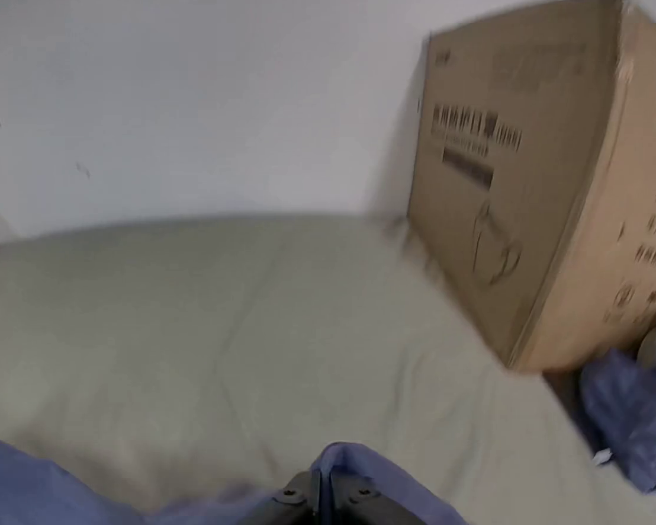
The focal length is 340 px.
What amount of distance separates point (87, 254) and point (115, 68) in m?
0.489

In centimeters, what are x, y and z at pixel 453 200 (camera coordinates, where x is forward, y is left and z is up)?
(59.8, -23.2, 12.1)

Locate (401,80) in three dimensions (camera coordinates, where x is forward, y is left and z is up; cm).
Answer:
(78.3, -18.2, 47.1)

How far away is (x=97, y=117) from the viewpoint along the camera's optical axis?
73.2 centimetres

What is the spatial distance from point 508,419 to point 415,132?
731mm

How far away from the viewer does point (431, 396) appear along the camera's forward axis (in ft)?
1.180

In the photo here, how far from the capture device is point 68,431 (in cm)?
27.2

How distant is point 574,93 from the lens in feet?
0.908

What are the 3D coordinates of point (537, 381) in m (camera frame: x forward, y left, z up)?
(0.387, -0.293, -0.153)

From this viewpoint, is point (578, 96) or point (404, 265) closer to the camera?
point (578, 96)

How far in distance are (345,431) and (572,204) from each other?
344mm

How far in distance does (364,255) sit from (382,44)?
53.9 cm

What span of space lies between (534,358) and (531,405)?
0.070m

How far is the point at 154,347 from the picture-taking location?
406 mm

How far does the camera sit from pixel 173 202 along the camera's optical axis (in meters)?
0.871

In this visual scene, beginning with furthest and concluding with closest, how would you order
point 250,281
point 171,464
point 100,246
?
point 100,246, point 250,281, point 171,464

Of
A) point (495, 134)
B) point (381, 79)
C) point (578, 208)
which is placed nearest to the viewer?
point (578, 208)

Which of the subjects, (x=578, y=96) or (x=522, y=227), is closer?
(x=578, y=96)

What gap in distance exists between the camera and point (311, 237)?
746mm

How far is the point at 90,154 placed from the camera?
2.540 ft

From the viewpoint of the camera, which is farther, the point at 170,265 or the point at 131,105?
the point at 131,105

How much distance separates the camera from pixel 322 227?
2.652 ft

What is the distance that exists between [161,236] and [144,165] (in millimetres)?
241
